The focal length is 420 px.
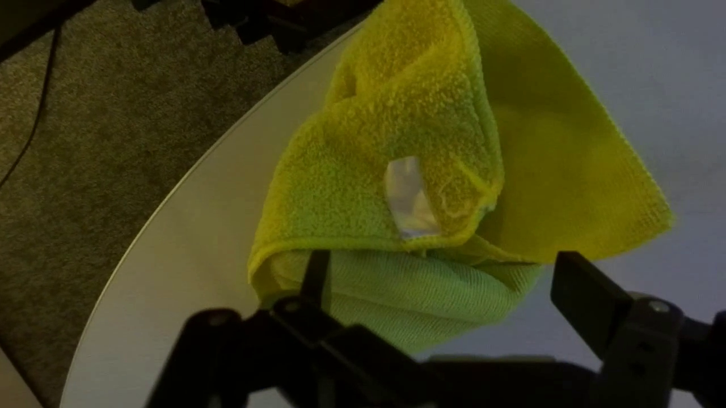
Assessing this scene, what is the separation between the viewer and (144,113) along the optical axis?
1098 millimetres

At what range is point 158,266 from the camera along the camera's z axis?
11.61 inches

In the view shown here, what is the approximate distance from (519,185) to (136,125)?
115.9 cm

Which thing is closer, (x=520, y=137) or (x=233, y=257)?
(x=520, y=137)

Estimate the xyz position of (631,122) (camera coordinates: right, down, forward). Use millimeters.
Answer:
(131, -41, 205)

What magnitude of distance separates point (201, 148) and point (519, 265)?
3.449 feet

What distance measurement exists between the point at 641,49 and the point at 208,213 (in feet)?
0.840

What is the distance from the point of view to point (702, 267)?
22.0 centimetres

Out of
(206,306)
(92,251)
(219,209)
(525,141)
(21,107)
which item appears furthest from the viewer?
(92,251)

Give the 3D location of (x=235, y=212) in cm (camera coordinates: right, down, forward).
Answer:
(-8.3, 0.4, 26.7)

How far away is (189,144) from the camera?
110.5cm

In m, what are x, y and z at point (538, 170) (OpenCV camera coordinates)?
(0.084, -0.017, 0.200)

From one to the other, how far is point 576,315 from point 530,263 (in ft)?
0.219

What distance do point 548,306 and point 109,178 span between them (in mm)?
1264

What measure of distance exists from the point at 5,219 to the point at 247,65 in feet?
3.147

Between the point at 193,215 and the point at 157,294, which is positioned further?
the point at 157,294

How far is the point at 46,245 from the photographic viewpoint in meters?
1.301

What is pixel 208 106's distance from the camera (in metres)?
1.060

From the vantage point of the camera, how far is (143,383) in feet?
1.096

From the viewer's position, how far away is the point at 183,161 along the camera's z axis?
1126 millimetres

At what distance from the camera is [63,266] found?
4.319ft

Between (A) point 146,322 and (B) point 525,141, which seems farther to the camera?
(A) point 146,322

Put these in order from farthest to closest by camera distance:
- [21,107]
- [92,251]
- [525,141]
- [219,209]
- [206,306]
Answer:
1. [92,251]
2. [21,107]
3. [206,306]
4. [219,209]
5. [525,141]
